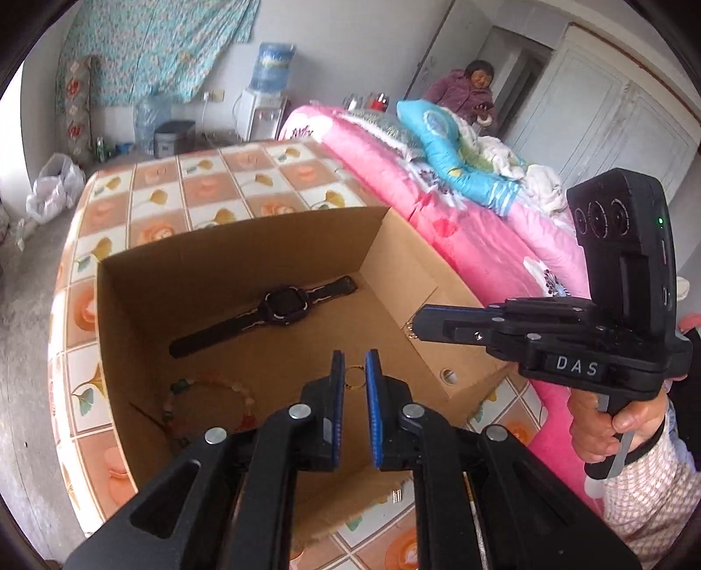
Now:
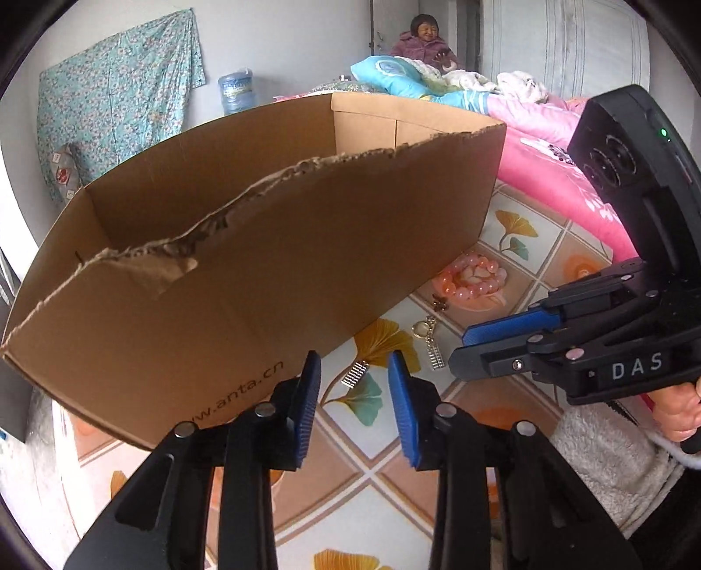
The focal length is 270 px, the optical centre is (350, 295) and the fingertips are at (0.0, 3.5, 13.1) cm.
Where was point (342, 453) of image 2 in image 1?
[336, 543]
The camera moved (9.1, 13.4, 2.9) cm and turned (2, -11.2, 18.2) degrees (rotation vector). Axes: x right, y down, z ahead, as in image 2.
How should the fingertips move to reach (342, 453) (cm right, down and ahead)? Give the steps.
In image 1: (336, 543)
Lens distortion: too large to triangulate
Depth ≈ 11.7 cm
Right of the camera ≈ -0.4 cm
Down from the camera ≈ 7.8 cm
Offset = (right, down, depth) - fingertips = (-0.4, 7.8, 11.7) - (0.0, 3.5, 13.1) = (-0.4, 4.3, -1.4) cm
Between the fingers? no
